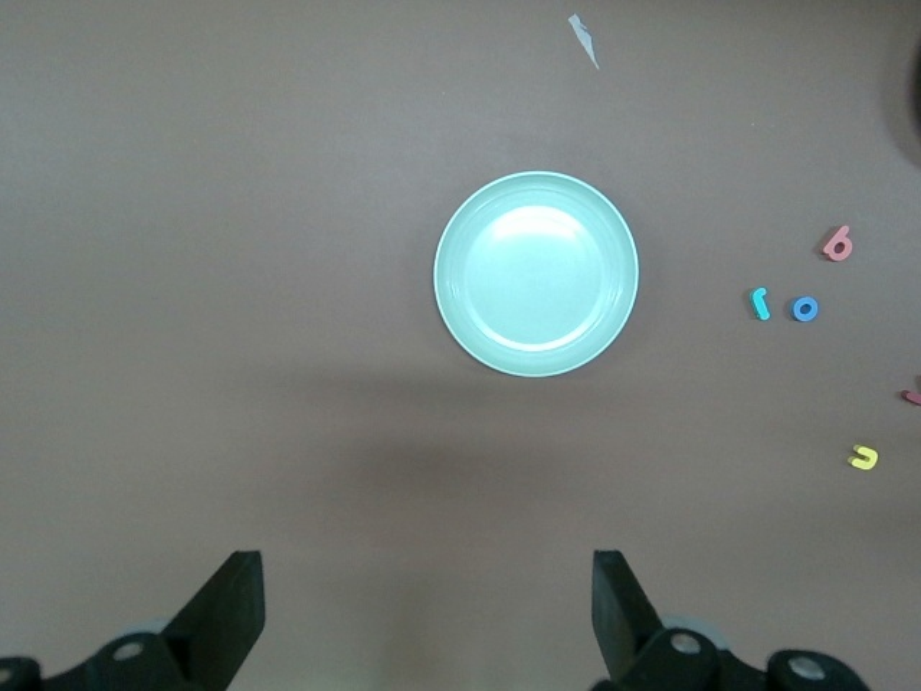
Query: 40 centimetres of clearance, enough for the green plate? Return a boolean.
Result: true
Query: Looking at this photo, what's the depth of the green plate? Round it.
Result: Around 56 centimetres.
